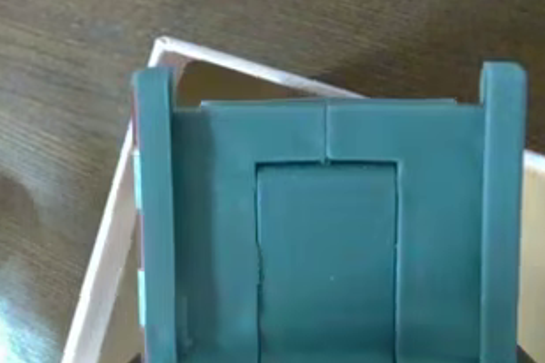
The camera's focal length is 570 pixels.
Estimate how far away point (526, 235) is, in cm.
20.2
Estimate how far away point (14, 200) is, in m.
0.255
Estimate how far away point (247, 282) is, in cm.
8.0
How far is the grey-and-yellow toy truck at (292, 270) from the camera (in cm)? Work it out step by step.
Physical size ≈ 5.1 cm
Edges: (140, 270), (517, 270)
Apparent size = 517 - 140 = 377 px
Depth = focal length × physical size / apparent size = 570 × 5.1 / 377 = 7.7 cm
